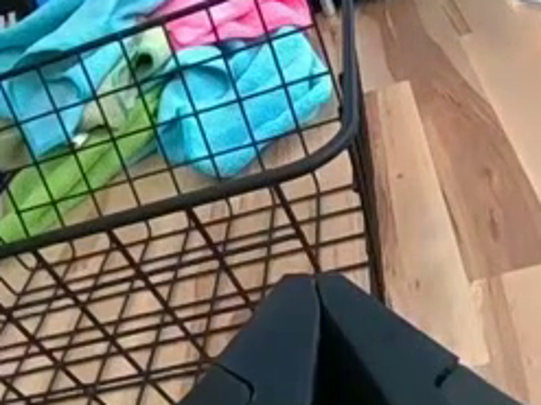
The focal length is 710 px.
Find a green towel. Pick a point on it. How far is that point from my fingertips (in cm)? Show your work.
Where the fingertips would meet: pixel (323, 302), depth ≈ 10.9 cm
Green towel: pixel (53, 184), depth ≈ 53.0 cm
Forward = object depth − fingertip depth = 53.0 − 10.9 = 42.1 cm
Right of the fingertips ≈ -16.1 cm
Down from the fingertips ≈ -1.6 cm
Total distance = √(forward² + right² + down²) = √(42.1² + (-16.1)² + (-1.6)²) = 45.1 cm
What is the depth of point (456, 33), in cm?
55.5
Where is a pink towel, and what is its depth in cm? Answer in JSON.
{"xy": [244, 20], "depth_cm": 62.6}
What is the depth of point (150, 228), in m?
0.470
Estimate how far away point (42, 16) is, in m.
0.530
